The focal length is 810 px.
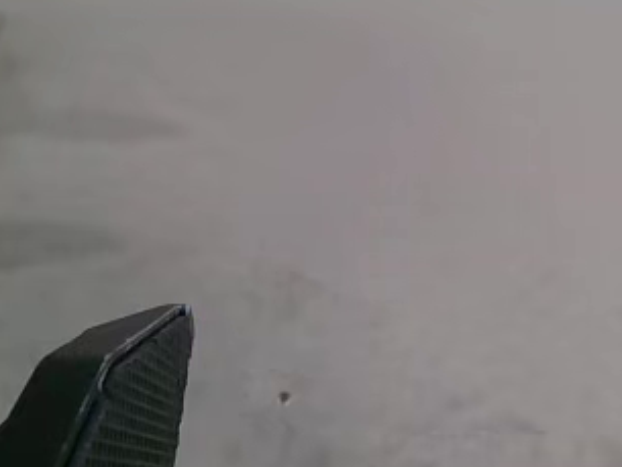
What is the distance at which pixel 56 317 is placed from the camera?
0.238m

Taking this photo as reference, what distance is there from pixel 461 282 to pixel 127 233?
113 millimetres

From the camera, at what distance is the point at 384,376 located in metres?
0.209

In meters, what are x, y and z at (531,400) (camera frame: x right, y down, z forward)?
(0.056, 0.043, 0.199)

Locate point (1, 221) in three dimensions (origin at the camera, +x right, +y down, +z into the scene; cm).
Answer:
(-10.6, -0.4, 28.1)

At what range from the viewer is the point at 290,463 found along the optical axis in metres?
0.188

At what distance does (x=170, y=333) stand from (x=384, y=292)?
5.85 inches

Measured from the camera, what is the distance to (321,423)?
19.8 cm

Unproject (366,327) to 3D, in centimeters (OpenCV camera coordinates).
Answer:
(1.6, 2.7, 22.6)

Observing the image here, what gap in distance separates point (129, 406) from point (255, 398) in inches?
5.10

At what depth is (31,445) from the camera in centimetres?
6.8

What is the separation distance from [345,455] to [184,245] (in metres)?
0.102

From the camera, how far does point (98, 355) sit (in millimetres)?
79

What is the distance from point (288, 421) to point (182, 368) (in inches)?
3.97

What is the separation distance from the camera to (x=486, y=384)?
205 mm

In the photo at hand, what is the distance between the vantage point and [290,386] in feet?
0.686

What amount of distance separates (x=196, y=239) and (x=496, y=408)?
0.117 meters

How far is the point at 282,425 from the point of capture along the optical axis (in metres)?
0.198
